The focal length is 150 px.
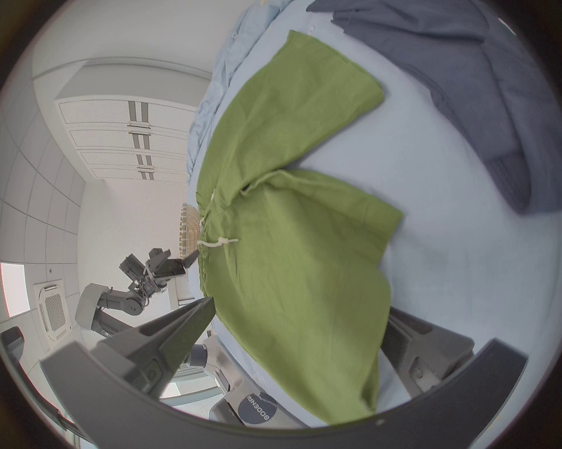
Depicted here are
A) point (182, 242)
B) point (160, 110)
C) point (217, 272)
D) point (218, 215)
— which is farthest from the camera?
point (160, 110)

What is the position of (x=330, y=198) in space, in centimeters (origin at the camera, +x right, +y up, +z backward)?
(3.6, 1.9, -10.6)

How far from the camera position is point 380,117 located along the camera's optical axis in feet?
0.27

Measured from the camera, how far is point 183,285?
9.292 ft

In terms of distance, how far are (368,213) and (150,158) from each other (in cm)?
223.1

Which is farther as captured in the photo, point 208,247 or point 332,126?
point 208,247

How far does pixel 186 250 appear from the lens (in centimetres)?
47.0

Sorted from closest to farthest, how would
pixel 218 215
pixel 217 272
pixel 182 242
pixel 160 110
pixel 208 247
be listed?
pixel 218 215 < pixel 217 272 < pixel 208 247 < pixel 182 242 < pixel 160 110

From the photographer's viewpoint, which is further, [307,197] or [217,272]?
[217,272]

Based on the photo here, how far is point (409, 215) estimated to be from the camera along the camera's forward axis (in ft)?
0.24

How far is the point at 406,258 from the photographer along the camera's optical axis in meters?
0.07

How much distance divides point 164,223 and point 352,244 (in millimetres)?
3072

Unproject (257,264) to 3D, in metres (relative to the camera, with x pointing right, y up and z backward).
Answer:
(-0.030, -0.053, -0.196)

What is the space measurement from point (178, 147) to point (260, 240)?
6.035 feet

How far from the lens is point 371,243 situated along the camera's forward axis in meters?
0.09

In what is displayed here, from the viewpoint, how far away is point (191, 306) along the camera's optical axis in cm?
7.2

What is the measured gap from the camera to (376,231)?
8.5 centimetres

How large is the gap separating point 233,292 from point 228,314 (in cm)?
4.0

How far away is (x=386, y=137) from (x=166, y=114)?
161.9cm

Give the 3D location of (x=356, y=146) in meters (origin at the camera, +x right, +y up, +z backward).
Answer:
(0.058, 0.059, -0.099)

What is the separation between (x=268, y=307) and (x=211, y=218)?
0.707ft

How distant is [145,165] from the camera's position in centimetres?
148.3

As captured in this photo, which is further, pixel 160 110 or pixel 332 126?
pixel 160 110
